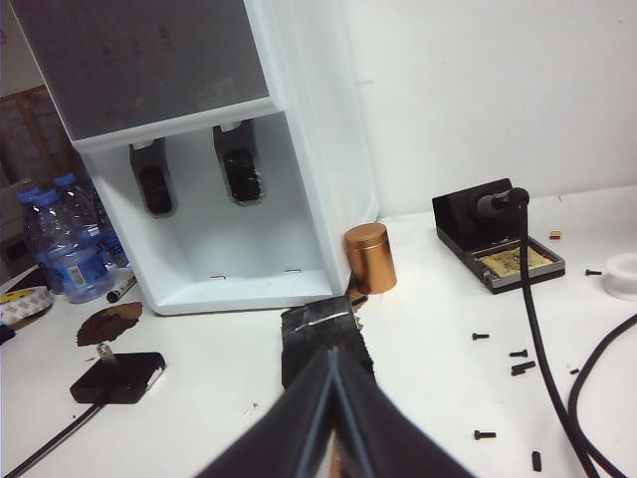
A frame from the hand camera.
Estimate how far from the lens the surface at 469,321 is.
(1) 738 mm
(2) 1362 mm
(3) 217 mm
(4) 400 mm
(4)
How far from the camera would you say the surface at 220,156 is?
(1) 423 mm
(2) 744 mm
(1)
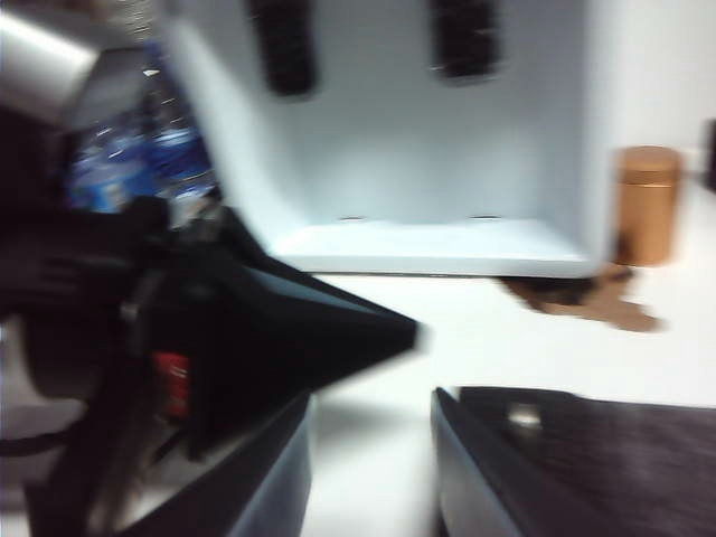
Estimate how far from the lens the surface at 619,346 is.
(1) 387 mm
(2) 267 mm
(3) 184 mm
(2)
How far from the camera would you say the surface at 340,17 is?
(1) 660 mm
(2) 304 mm
(3) 64 mm
(4) 140 mm
(2)
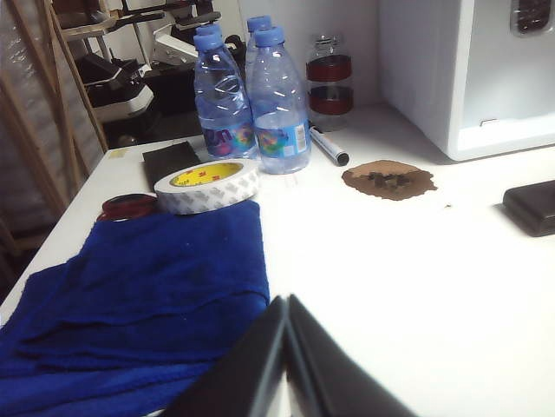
Estimate how far from the lens the surface at 124,125 is.
(1) 4582 mm
(2) 2270 mm
(3) 3225 mm
(2)
How far from the camera would you say the surface at 140,59 is?
(1) 7161 mm
(2) 3294 mm
(3) 1515 mm
(2)
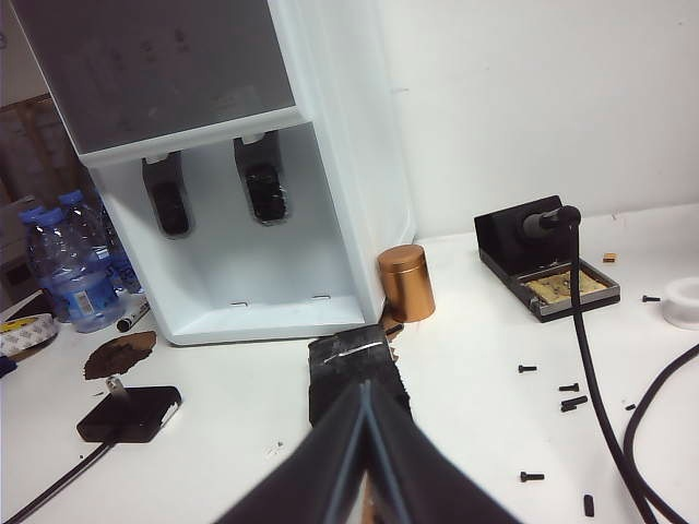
Estimate how far from the lens the surface at 15,486 is.
(1) 394 mm
(2) 592 mm
(1)
How far from the camera would you say the surface at 338,138 is?
(1) 183 mm
(2) 403 mm
(2)
